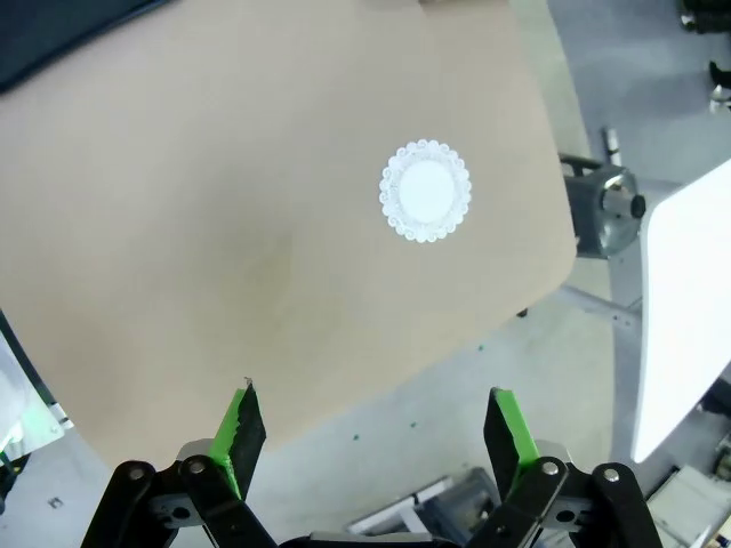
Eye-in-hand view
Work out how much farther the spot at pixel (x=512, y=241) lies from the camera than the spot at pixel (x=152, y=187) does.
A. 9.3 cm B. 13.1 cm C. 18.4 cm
B

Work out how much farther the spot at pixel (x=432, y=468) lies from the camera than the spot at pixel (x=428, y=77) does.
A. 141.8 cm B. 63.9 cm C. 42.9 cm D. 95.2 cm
A

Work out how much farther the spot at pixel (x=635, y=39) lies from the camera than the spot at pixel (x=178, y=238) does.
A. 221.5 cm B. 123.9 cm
B

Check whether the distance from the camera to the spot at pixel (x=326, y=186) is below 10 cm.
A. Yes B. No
B

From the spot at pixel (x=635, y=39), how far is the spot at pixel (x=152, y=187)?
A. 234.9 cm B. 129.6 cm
A

